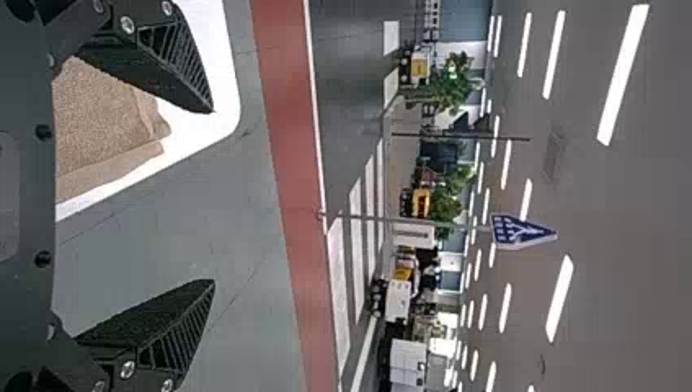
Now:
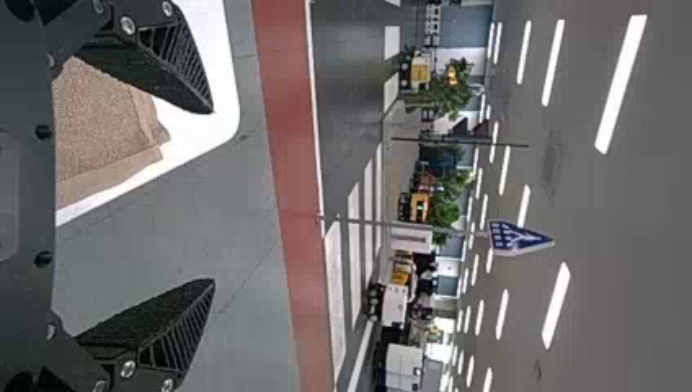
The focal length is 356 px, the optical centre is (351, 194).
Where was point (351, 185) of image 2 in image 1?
[353, 181]
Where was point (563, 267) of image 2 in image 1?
[566, 260]
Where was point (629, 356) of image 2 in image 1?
[633, 349]
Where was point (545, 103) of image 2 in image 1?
[547, 97]
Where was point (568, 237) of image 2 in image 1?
[571, 231]
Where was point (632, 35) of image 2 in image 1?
[633, 26]
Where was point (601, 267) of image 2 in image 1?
[604, 259]
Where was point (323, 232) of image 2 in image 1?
[326, 229]
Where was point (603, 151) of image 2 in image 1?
[605, 144]
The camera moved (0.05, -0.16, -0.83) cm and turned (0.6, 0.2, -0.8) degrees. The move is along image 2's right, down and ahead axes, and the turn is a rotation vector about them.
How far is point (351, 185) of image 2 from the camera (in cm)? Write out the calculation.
In image 1: (353, 181)
Lens distortion: small
With the camera's turn undone = (353, 181) rotated by (-0.6, -0.2, 0.8) degrees = (352, 185)
Parallax in x = 352 - 351 = 1 px, too small to triangulate
Depth: about 459.7 cm
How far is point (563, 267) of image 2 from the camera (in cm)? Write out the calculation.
In image 1: (566, 260)
Lens distortion: small
With the camera's turn undone = (566, 260) rotated by (-0.6, -0.2, 0.8) degrees = (564, 267)
Parallax in x = 564 - 563 = 1 px, too small to triangulate
Depth: about 436.1 cm
